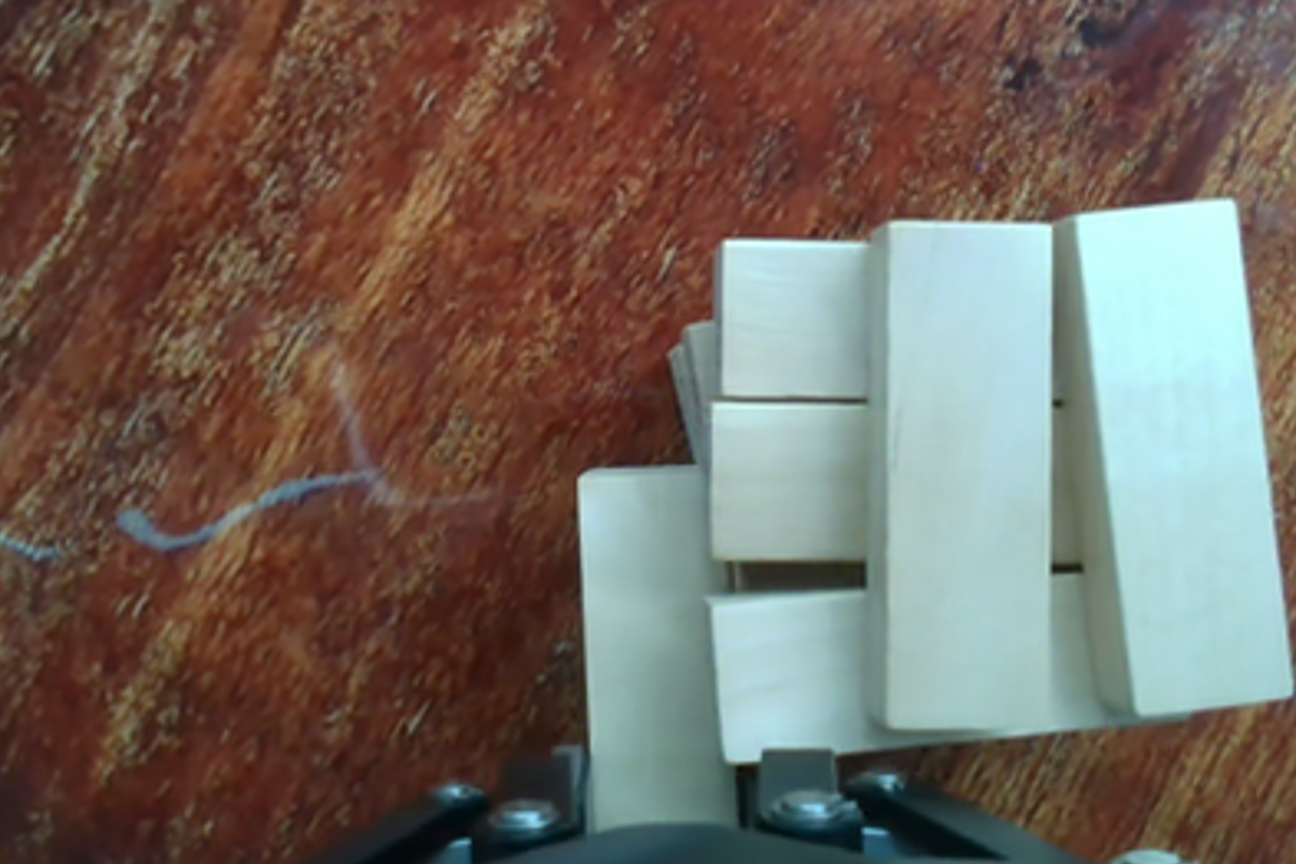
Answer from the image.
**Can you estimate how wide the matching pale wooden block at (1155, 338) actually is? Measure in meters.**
0.028

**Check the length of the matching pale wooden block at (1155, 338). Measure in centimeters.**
7.5

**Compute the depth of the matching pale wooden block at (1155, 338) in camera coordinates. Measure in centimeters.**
22.4

